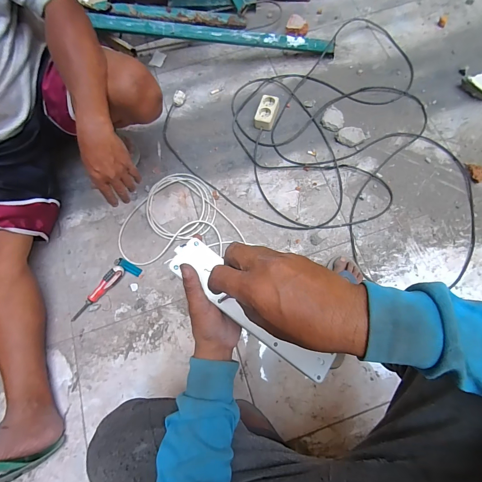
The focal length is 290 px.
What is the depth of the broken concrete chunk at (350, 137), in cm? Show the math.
Edges: (334, 137), (365, 137)
Physical size ≈ 9.6 cm
Apparent size = 365 - 334 = 31 px
Distance from the camera = focal length × physical size / apparent size = 290 × 9.6 / 31 = 89.8 cm
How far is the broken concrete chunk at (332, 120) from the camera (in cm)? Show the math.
Edges: (333, 105), (333, 132)
Physical size ≈ 8.4 cm
Apparent size = 132 - 105 = 27 px
Distance from the camera = focal length × physical size / apparent size = 290 × 8.4 / 27 = 90.2 cm
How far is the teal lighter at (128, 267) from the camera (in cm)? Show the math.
Edges: (116, 260), (141, 274)
Physical size ≈ 7.8 cm
Apparent size = √((141 - 116)² + (274 - 260)²) = 29 px
Distance from the camera = focal length × physical size / apparent size = 290 × 7.8 / 29 = 78.0 cm
